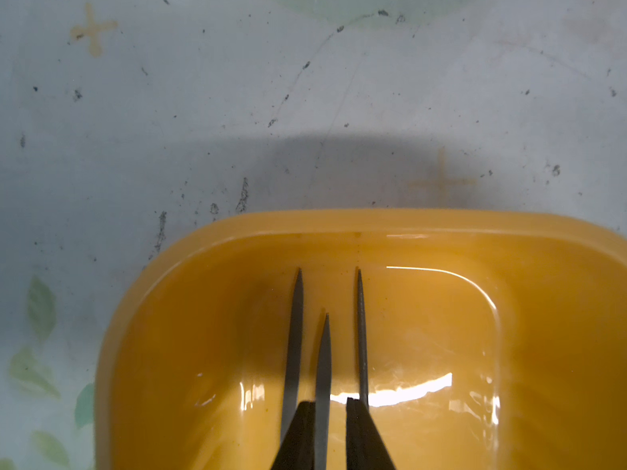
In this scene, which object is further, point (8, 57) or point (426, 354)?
point (8, 57)

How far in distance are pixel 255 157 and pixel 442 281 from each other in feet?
0.356

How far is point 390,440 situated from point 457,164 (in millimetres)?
132

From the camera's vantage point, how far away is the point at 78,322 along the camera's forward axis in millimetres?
147

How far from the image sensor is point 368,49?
134 mm

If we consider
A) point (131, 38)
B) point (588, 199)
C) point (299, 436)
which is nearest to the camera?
point (299, 436)

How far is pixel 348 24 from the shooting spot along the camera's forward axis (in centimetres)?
13.5

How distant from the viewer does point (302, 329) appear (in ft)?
0.432

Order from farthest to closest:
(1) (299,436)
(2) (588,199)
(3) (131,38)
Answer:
(3) (131,38), (2) (588,199), (1) (299,436)

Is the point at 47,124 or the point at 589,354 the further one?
the point at 47,124

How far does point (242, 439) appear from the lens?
0.435 feet

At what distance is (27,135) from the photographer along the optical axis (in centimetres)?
15.0

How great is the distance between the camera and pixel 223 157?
0.140 metres

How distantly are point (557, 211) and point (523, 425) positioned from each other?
0.097 meters

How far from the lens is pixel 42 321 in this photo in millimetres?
149

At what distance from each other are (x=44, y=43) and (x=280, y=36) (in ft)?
0.388

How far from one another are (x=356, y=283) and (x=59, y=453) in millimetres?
183

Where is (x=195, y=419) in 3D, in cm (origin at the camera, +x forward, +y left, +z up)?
(11.2, 4.9, -7.3)

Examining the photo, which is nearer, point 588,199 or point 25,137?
point 588,199

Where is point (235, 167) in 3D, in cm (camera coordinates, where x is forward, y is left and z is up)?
(14.0, 3.8, 3.1)

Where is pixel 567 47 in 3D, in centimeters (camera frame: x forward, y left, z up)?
(12.5, -12.0, 8.3)

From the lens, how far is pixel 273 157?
0.452 feet

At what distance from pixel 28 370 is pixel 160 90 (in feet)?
0.508
